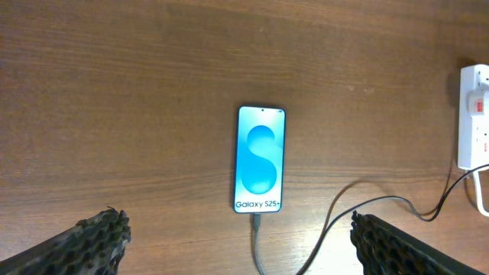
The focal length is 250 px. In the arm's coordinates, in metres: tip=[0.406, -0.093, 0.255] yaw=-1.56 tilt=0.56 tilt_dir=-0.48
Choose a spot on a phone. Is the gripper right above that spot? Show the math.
Phone: pixel (260, 138)
Going straight down, the gripper lands at: (191, 166)
Gap right in the image ≈ 0.099 m
Gap up in the image ≈ 0.040 m
Image right, in the arm's axes = (cos(yaw), sin(yaw)) = (cos(-1.56), sin(-1.56)) = (0.011, -1.000)
Image up, in the arm's axes = (-sin(yaw), cos(yaw)) = (1.000, 0.011)
Move = gap right * image right + gap up * image up = 0.099 * (0.011, -1.000) + 0.040 * (1.000, 0.011) = (0.041, -0.099) m
Goal = tip + move = (0.406, -0.093) + (0.041, -0.099) = (0.447, -0.192) m
Distance to move = sqrt(0.041^2 + (-0.099)^2) = 0.107 m
Lined up (within 0.02 m)? 0.107 >= 0.02, so no
